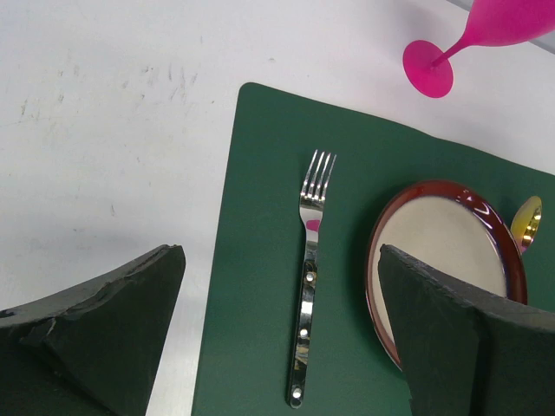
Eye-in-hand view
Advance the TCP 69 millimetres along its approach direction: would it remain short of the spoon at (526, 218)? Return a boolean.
True
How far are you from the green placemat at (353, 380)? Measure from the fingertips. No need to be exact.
202 millimetres.
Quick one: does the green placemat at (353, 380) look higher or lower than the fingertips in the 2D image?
Lower.
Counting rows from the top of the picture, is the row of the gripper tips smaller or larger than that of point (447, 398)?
Smaller.
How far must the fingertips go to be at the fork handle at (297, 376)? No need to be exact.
167 millimetres.
